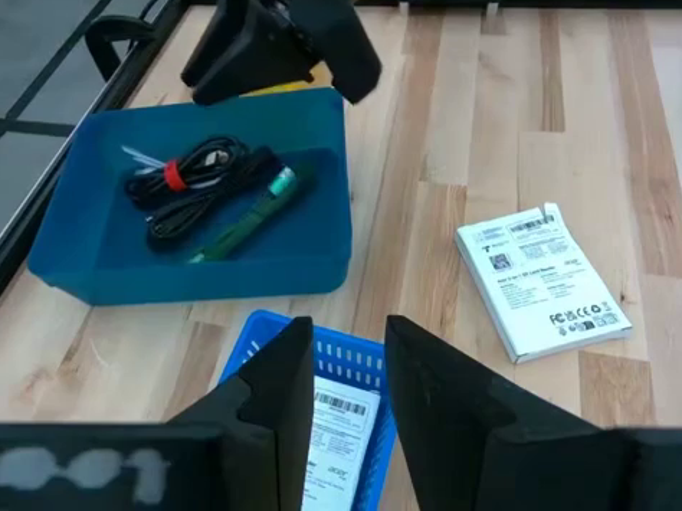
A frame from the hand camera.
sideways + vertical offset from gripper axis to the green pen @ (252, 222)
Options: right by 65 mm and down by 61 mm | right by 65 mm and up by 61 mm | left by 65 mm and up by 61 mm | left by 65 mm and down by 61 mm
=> left by 65 mm and down by 61 mm
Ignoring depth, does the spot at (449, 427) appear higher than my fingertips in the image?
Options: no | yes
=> no
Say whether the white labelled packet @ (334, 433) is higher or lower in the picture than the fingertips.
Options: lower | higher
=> lower
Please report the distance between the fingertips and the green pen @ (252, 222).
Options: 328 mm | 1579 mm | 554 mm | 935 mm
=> 328 mm
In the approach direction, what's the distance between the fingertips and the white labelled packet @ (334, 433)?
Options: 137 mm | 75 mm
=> 137 mm
